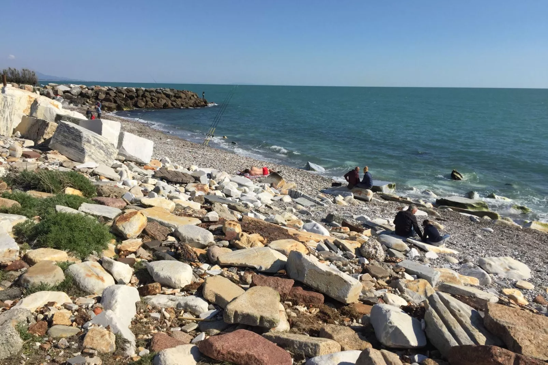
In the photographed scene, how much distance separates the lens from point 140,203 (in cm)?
686

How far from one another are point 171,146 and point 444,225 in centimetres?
1432

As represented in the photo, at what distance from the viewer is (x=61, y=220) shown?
493 cm

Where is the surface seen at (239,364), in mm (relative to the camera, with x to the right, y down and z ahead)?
(-285, 1483, 3078)

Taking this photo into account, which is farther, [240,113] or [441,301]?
[240,113]

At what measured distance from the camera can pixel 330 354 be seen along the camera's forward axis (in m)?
3.19

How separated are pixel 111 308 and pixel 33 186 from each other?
439 cm

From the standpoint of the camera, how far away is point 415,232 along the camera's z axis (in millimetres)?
9289

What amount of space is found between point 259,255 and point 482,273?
4341mm

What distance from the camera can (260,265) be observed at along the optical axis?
16.2 feet

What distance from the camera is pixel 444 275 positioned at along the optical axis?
20.9ft

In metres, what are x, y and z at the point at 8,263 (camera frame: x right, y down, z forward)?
(-2.95, 0.90, 4.18)

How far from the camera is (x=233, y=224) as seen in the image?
20.0 ft

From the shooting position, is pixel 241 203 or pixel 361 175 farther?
pixel 361 175

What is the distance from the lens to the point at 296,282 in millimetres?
4617

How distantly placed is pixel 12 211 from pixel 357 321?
4937 mm

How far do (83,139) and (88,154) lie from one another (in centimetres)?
42

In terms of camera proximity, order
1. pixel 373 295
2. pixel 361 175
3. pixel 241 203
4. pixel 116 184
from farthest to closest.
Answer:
pixel 361 175, pixel 241 203, pixel 116 184, pixel 373 295

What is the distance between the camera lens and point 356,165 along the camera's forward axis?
2034cm

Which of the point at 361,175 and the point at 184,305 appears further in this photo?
the point at 361,175

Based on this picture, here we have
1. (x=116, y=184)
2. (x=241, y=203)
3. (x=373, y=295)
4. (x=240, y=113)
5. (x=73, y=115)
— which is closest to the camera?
(x=373, y=295)

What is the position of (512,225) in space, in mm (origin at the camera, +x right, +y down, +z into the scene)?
(7371, 1337, 11680)

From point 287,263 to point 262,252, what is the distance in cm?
50
